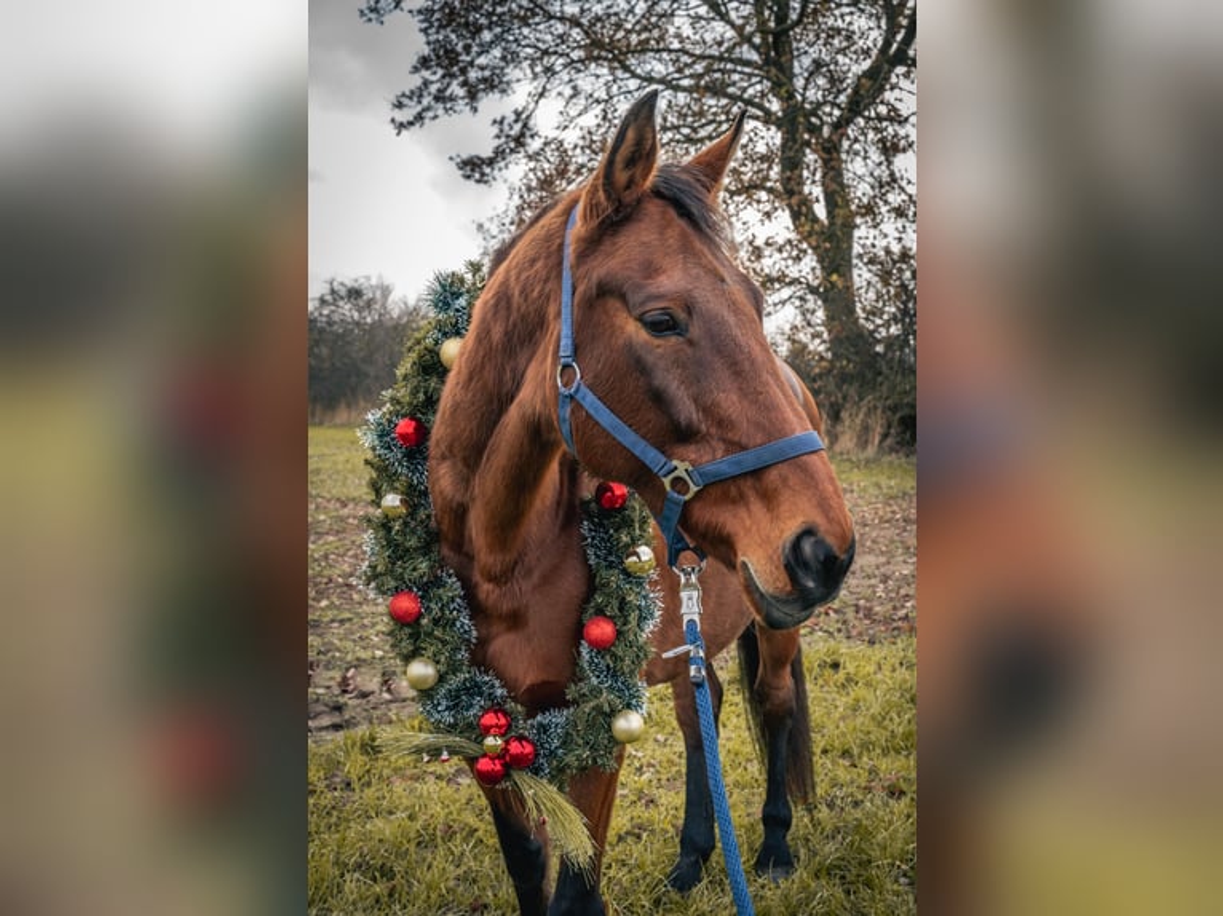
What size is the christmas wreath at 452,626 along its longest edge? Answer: 0.82 m
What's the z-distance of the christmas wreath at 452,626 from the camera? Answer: 1.36 m
